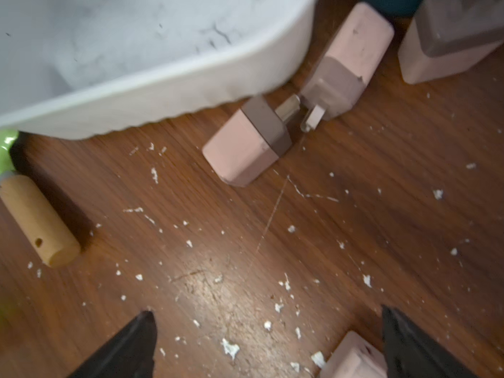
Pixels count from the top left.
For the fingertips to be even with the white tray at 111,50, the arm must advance 6 in.
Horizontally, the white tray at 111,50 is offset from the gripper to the left.
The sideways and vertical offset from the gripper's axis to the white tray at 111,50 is 5 in to the left and 4 in up.
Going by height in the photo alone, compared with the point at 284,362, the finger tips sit higher.
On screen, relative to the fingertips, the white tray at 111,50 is higher.
